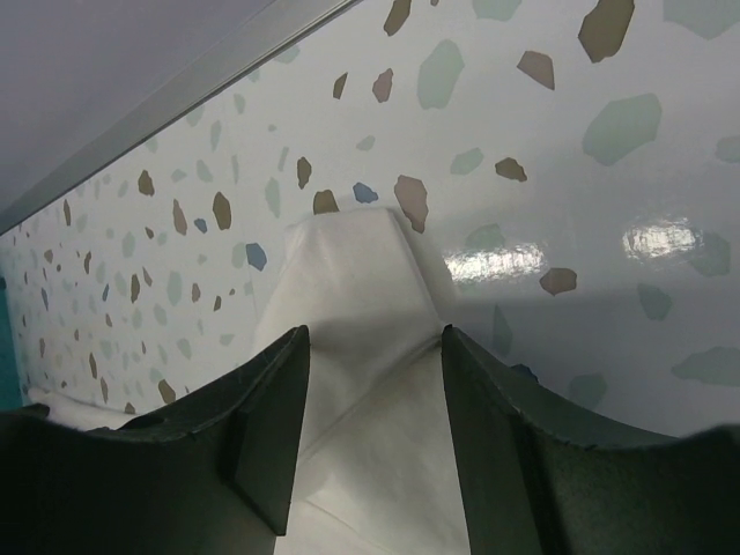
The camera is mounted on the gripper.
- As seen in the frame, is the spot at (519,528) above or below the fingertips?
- Below.
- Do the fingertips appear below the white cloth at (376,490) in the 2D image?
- No.
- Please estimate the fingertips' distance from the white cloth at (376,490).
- ~57 millimetres.
